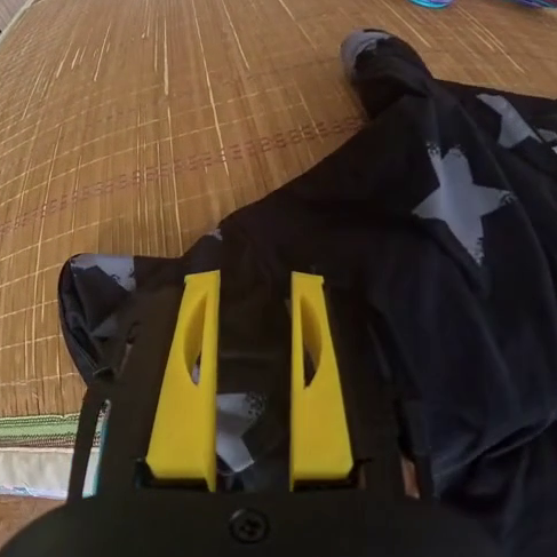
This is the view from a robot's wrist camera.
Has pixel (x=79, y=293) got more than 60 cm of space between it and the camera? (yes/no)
no
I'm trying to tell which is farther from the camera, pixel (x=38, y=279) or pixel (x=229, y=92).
pixel (x=229, y=92)
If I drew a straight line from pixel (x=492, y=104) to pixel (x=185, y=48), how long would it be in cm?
48.5 cm
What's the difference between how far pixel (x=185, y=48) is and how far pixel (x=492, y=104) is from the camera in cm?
17.1 cm
